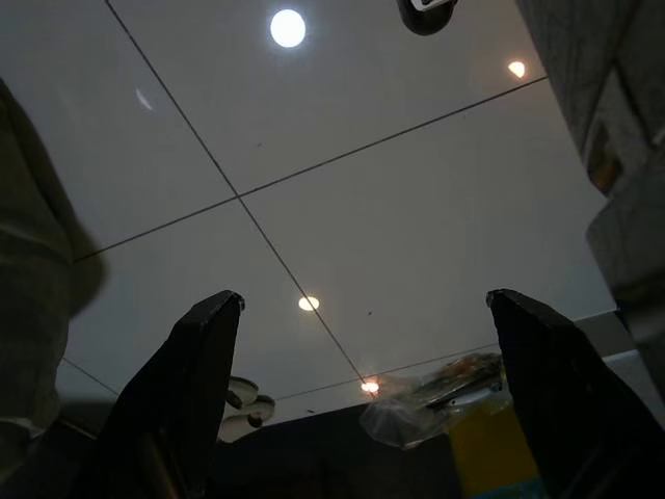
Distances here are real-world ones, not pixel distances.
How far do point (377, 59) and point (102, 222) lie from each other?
46.6cm

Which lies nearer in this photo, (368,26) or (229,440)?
(368,26)

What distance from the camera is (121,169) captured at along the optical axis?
0.593 m

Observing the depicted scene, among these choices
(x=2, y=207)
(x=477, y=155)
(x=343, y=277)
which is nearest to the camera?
(x=2, y=207)

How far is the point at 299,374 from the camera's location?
93.9 centimetres

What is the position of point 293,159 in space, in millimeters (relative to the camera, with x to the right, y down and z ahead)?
(-63, -130, 605)

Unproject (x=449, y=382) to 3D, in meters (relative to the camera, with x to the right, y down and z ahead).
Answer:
(0.249, 0.291, 0.952)

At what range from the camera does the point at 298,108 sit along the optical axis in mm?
559

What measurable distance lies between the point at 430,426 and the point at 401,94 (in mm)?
757

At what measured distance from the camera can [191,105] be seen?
54.9 cm

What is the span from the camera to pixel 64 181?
59.2 centimetres

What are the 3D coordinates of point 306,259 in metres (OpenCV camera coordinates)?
(-0.054, 0.014, 0.730)

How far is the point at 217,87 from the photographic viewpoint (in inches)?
21.14

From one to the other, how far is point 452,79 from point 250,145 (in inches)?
10.99

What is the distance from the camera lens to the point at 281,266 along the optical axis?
73.8cm

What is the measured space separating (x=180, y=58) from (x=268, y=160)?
167 mm

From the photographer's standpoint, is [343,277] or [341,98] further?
[343,277]

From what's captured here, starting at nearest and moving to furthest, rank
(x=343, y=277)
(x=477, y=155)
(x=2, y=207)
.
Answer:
1. (x=2, y=207)
2. (x=477, y=155)
3. (x=343, y=277)

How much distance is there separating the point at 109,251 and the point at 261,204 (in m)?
0.262

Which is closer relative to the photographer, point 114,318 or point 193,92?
point 193,92

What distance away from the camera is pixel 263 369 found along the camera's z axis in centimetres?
92.0

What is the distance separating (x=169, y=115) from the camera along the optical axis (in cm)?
55.4

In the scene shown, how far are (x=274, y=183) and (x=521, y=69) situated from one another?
361 mm
